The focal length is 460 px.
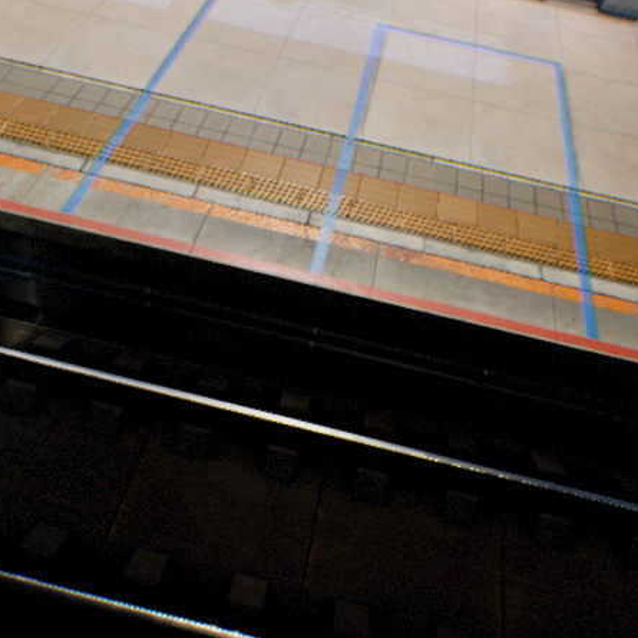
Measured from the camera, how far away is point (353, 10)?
27.3ft

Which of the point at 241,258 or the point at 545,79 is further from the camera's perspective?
the point at 545,79

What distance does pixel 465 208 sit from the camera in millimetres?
5899

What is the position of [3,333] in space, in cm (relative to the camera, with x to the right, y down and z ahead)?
(-387, 18, 545)

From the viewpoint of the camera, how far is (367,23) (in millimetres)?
8147

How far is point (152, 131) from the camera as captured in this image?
594cm

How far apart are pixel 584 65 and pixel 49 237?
29.1ft

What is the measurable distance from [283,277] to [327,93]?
3.44 meters

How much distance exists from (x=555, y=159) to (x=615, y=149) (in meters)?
1.08

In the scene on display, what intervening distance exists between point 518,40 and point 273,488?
8.58 m

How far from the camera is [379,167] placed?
20.1ft

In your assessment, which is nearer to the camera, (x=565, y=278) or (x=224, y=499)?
(x=224, y=499)

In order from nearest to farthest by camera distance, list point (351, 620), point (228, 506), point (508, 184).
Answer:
point (351, 620), point (228, 506), point (508, 184)

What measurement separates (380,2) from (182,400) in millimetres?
8001

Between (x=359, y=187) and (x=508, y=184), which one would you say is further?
(x=508, y=184)

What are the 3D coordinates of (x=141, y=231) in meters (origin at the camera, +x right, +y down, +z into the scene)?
(-1.97, -0.96, 5.03)

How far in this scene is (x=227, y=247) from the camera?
5.07 meters

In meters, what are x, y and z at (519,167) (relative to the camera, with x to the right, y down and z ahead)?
(2.71, -2.05, 6.47)

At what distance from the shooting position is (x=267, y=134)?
6218 millimetres

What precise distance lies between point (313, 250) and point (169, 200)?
5.86ft

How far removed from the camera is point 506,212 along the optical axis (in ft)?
19.5

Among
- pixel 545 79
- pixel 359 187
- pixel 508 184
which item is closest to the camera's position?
pixel 359 187

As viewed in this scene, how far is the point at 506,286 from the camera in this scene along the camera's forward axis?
5.30m
